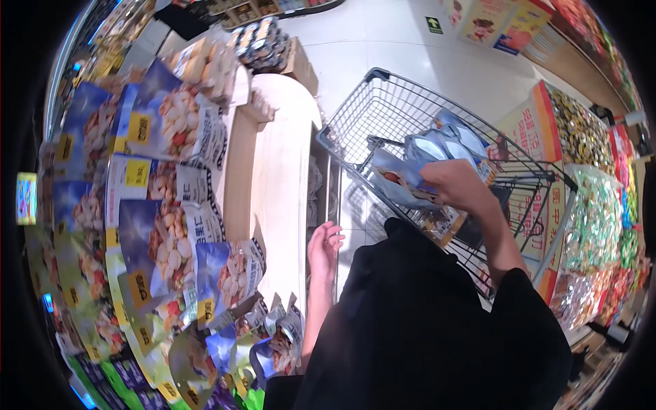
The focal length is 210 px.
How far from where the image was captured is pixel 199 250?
0.355m

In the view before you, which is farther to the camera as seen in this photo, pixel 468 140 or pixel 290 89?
pixel 290 89

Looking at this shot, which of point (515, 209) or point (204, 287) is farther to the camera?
point (515, 209)

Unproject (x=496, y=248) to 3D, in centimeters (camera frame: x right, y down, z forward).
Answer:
(25.7, 6.4, 26.6)

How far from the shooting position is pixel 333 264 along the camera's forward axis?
491mm

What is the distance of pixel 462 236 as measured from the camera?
0.688m

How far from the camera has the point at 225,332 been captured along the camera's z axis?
1.317 ft

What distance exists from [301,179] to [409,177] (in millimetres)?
361

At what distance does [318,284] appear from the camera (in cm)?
44.0

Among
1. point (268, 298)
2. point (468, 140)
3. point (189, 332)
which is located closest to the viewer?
point (189, 332)

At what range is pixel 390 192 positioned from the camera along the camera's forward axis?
50.4 cm

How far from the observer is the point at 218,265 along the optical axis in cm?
41.2

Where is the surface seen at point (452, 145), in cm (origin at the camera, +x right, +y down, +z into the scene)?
(35.2, -19.6, 55.4)

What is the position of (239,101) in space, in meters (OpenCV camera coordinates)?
(-0.287, -0.315, 0.506)

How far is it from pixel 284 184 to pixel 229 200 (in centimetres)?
18.3

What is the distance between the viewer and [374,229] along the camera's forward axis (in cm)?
132.3

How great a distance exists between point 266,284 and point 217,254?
0.926 ft

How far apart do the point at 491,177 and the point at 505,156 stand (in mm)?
495

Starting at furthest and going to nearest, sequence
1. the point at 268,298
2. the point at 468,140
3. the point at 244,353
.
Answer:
the point at 268,298, the point at 468,140, the point at 244,353

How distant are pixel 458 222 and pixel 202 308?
856 millimetres

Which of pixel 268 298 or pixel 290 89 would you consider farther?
pixel 290 89

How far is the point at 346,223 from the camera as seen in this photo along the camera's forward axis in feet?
4.384

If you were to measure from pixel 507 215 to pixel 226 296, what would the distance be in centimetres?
132.0
